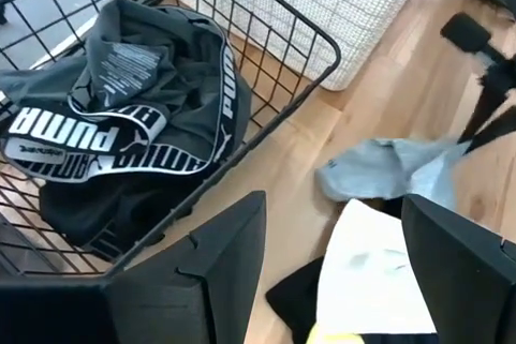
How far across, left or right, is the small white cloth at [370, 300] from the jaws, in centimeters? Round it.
4 cm to the right
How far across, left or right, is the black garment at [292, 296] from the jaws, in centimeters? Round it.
2 cm to the left
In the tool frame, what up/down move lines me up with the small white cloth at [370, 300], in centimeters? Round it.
15 cm down
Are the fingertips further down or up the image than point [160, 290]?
up
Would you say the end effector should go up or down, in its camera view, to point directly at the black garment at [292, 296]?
down
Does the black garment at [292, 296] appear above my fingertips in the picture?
no
